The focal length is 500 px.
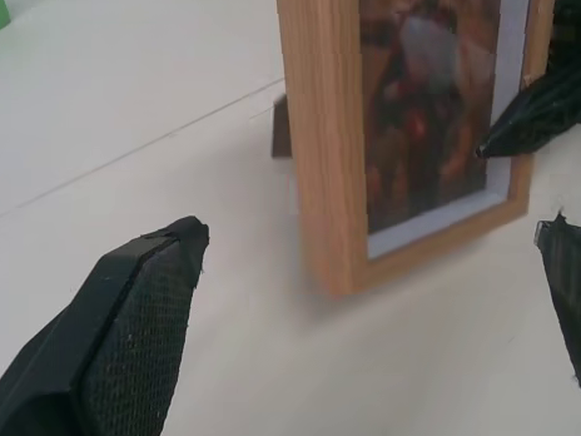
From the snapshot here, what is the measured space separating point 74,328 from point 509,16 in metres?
0.19

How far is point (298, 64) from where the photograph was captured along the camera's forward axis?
0.17 metres

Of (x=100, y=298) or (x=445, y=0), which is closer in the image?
(x=100, y=298)

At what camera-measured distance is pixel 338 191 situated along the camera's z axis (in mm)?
173

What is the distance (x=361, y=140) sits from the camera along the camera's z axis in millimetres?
168

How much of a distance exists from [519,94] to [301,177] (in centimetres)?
9.6

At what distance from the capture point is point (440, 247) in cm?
20.7

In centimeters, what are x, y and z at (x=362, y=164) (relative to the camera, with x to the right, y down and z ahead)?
(2.5, -1.9, 17.2)

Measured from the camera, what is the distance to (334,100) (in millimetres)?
157

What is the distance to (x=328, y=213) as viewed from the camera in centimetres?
18.2

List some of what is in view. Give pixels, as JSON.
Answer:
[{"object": "dark stand", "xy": [283, 127]}]

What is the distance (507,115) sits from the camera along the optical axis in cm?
19.2

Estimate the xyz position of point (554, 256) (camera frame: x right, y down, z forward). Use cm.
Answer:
(5.3, 0.8, 9.5)

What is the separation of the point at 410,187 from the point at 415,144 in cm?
1.8

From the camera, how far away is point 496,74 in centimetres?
19.3

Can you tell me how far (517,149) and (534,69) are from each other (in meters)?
0.03
